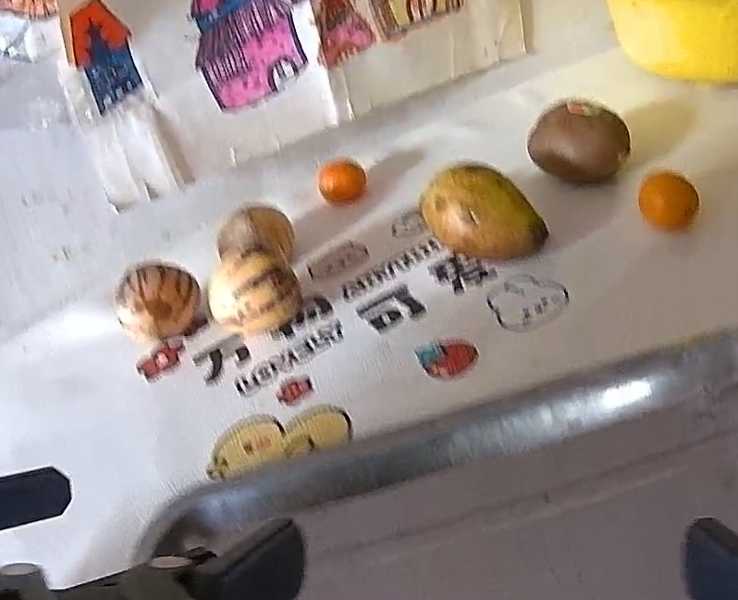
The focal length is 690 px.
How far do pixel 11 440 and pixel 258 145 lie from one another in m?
0.27

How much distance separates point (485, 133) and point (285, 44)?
6.65 inches

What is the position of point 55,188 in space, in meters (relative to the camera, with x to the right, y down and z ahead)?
(-0.233, -0.084, 0.470)

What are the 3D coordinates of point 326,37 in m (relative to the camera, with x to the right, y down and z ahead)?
(-0.037, -0.197, 0.496)

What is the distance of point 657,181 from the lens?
35.8 centimetres

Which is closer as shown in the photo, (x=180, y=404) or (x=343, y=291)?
(x=180, y=404)

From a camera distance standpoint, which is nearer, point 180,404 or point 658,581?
point 658,581

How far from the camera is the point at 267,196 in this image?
0.53 m

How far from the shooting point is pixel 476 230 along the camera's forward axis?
36.4cm

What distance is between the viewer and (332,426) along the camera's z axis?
321 millimetres

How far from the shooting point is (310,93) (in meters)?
0.51

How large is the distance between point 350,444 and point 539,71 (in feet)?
1.43

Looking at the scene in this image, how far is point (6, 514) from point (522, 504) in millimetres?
195

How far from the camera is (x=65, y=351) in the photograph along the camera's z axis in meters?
0.45

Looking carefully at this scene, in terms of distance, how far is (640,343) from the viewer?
304 mm

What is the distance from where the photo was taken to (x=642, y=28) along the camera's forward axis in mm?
483

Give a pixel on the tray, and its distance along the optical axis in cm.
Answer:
(580,410), 27.0 cm

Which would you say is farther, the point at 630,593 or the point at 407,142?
the point at 407,142
